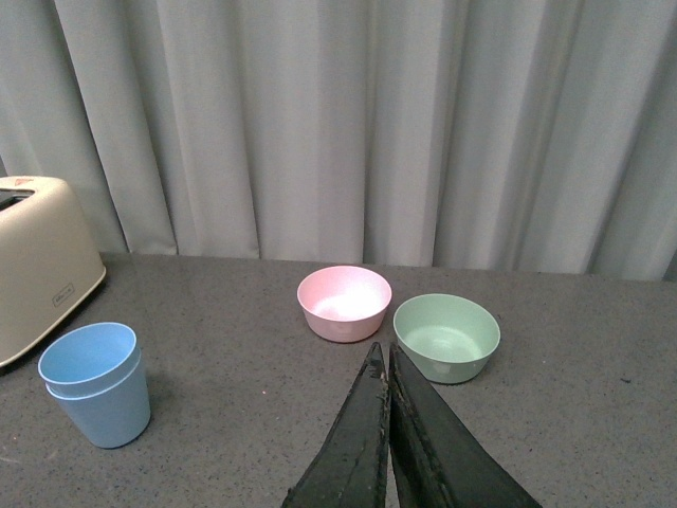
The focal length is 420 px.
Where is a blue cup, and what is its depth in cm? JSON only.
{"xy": [113, 399], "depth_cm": 35.6}
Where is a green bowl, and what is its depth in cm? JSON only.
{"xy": [447, 333], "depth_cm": 53.0}
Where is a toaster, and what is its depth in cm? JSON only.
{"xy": [53, 267], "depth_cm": 52.6}
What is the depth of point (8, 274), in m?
0.470
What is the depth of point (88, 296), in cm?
60.8
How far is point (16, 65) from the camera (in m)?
0.540
